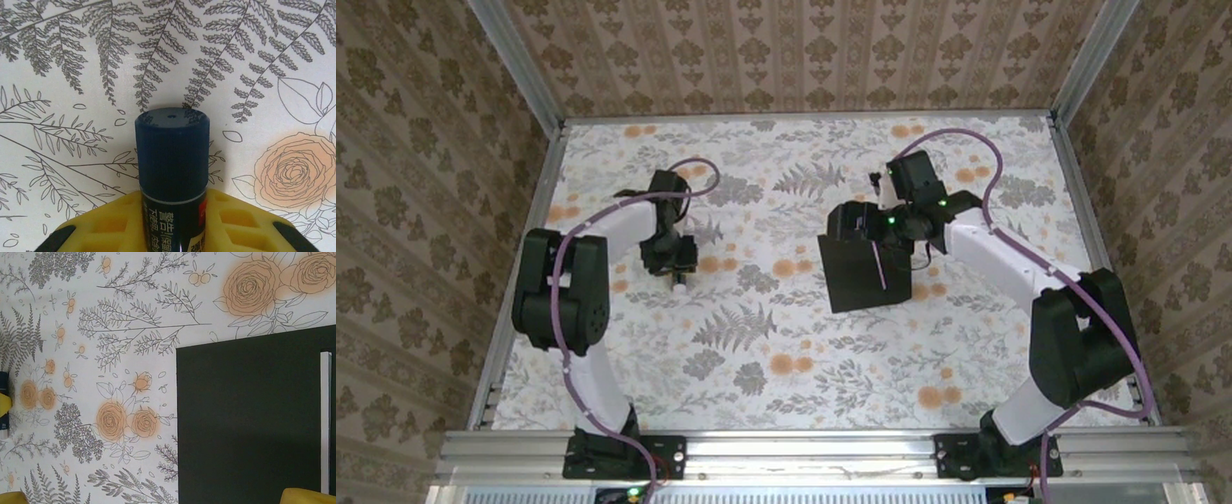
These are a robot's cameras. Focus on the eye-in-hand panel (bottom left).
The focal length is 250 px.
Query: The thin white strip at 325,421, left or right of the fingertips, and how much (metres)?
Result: Should be 0.112 m to the right.
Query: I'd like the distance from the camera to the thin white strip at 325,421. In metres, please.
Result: Somewhere near 0.162 m.
